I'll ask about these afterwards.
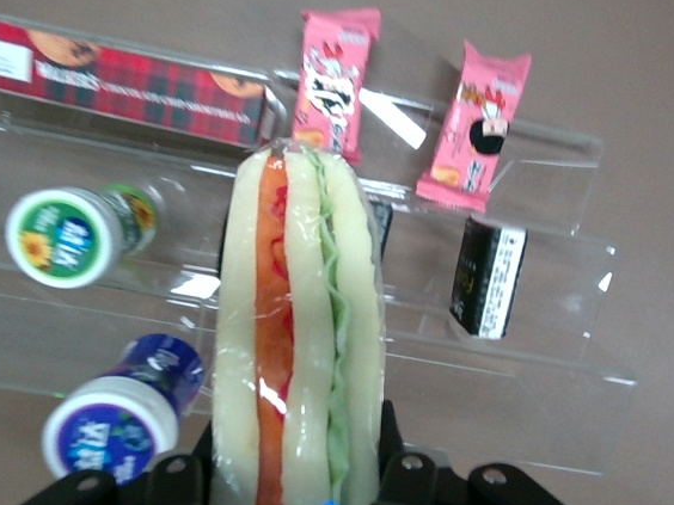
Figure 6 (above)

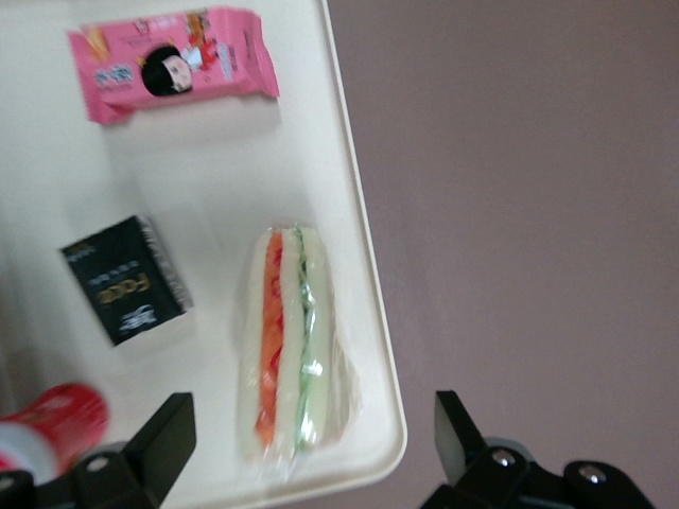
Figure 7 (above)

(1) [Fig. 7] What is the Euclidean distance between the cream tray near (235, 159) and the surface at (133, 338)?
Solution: Straight line: 14.7 centimeters.
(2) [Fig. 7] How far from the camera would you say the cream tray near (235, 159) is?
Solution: It's 29.1 centimeters away.
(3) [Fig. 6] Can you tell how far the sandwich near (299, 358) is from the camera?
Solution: Around 13.2 centimeters.
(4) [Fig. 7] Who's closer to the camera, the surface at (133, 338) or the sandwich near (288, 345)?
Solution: That would be the sandwich near (288, 345).
